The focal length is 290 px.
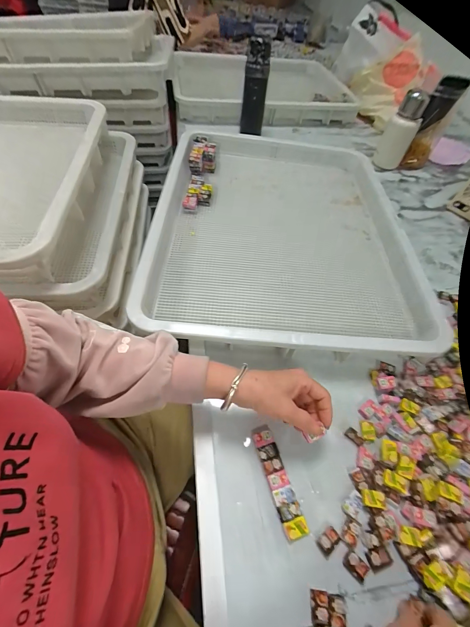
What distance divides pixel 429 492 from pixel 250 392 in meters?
0.26

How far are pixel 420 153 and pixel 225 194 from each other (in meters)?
0.64

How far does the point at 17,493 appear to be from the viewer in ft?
0.59

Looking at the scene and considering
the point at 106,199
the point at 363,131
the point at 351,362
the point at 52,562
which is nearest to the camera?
the point at 52,562

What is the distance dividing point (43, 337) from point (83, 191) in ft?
1.24

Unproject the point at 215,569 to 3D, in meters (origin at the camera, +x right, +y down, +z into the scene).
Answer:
(-0.021, 0.273, 0.308)

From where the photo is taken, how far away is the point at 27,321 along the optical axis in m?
0.26

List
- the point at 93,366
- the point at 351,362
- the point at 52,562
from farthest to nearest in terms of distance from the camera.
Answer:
the point at 351,362 > the point at 93,366 > the point at 52,562

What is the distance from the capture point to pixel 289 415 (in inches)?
12.70

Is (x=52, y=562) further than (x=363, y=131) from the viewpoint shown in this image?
No

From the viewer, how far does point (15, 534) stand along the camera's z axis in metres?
0.17

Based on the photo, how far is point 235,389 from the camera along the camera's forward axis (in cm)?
31.9

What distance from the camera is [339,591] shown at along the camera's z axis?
30.3cm

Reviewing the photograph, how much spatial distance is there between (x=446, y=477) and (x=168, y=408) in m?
0.38

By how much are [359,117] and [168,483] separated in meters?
1.26

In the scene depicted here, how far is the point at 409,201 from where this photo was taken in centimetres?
78.2

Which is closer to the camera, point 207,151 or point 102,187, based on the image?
point 102,187

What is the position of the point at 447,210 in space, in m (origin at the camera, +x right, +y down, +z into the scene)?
(0.554, -0.270, 0.757)

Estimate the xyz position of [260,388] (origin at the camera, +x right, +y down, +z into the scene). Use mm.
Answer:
(28, 83, 321)

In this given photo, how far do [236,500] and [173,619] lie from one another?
0.19m

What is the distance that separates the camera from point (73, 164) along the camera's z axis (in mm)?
466

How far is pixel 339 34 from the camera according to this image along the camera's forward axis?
6.581 feet

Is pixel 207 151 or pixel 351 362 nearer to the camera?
pixel 351 362
